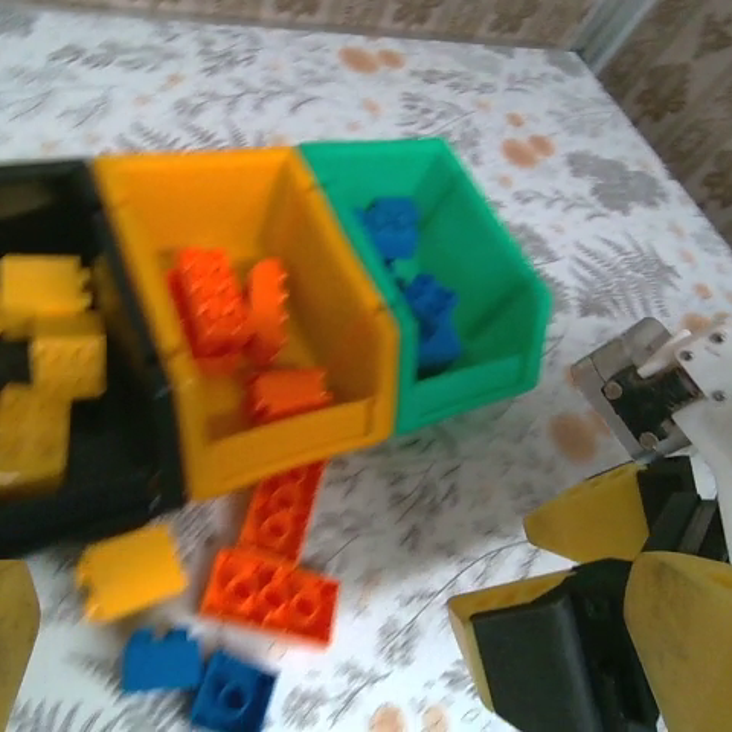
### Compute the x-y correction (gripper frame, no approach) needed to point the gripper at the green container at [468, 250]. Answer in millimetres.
100 mm right; 35 mm down.

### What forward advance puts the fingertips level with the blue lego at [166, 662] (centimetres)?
9.9 cm.

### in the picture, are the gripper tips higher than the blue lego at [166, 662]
Yep.

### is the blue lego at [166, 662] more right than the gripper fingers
Nope.

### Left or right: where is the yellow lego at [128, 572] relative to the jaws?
Left.

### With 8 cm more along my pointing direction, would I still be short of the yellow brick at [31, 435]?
Yep.

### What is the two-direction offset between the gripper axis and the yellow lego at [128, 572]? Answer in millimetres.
86 mm left; 123 mm down.

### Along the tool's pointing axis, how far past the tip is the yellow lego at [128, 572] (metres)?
0.124 m.

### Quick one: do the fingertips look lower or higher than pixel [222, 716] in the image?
Higher.

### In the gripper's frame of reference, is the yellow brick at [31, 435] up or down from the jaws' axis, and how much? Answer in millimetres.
82 mm down.

